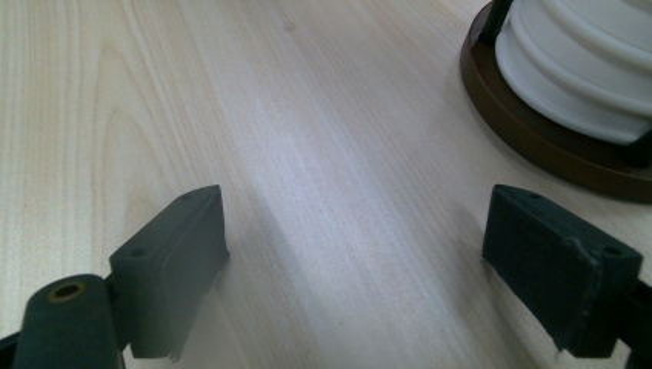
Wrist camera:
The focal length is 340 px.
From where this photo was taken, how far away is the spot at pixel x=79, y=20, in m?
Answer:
0.161 meters from the camera.
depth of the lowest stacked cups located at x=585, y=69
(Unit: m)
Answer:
It's roughly 0.095 meters from the lens.
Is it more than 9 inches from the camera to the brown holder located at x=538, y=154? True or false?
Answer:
false
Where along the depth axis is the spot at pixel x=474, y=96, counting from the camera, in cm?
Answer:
About 12.8 centimeters.
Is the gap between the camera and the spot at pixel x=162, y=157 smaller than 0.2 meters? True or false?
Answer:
true
